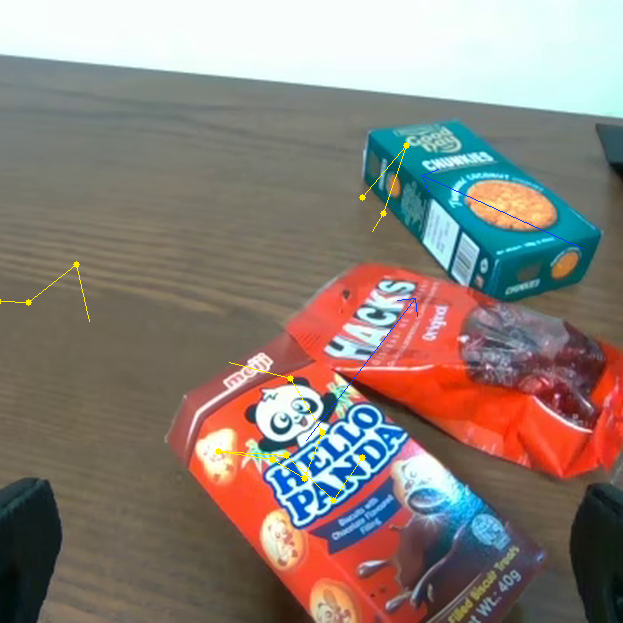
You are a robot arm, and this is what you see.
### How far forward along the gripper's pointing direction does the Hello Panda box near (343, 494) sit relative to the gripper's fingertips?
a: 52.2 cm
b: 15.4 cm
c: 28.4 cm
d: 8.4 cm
d: 8.4 cm

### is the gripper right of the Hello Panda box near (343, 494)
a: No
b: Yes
a: No

